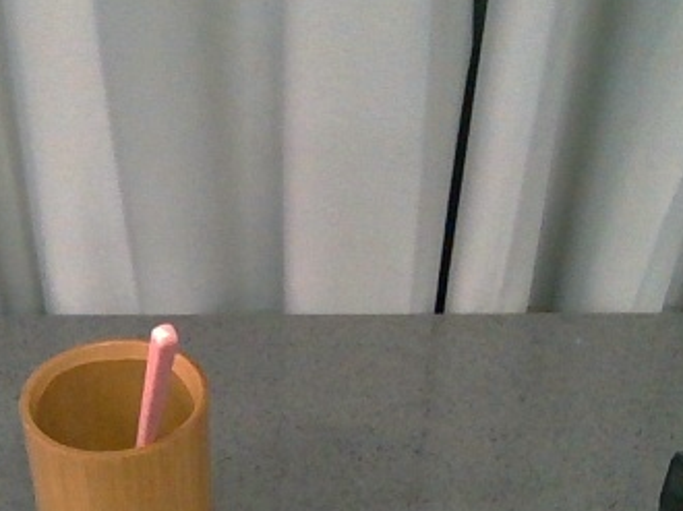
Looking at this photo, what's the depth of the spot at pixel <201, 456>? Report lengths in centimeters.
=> 35.3
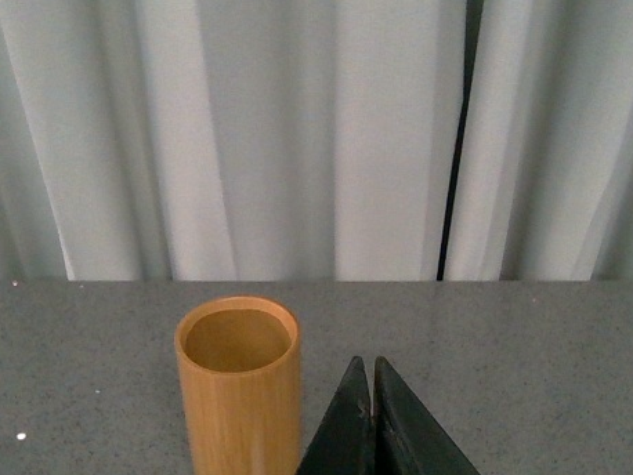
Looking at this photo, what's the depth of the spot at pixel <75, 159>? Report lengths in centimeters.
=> 56.9
